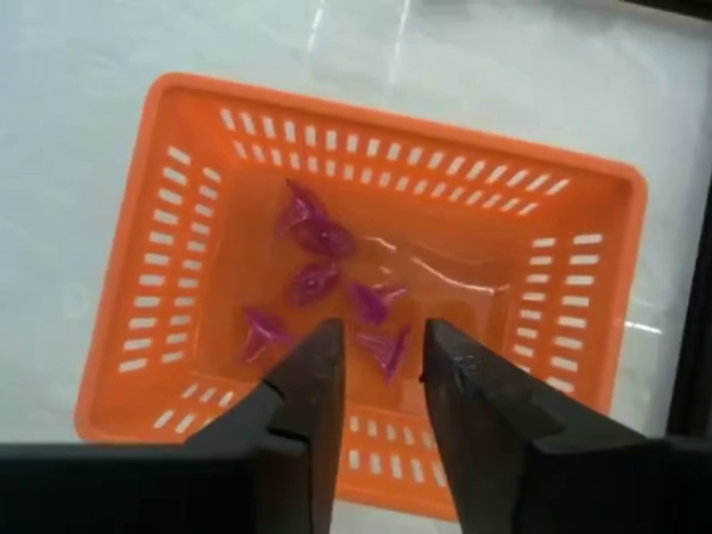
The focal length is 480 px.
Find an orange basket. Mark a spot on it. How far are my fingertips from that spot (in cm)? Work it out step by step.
Where the fingertips would meet: at (396, 347), depth ≈ 10.9 cm
Orange basket: at (174, 297), depth ≈ 17.1 cm
Ahead = object depth - fingertip depth = 17.1 - 10.9 = 6.2 cm
Right of the fingertips ≈ -7.3 cm
Down from the fingertips ≈ -0.7 cm
Distance = √(ahead² + right² + down²) = √(6.2² + (-7.3)² + (-0.7)²) = 9.6 cm
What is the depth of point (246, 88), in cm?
14.3
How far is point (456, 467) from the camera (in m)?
0.09
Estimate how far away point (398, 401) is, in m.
0.19
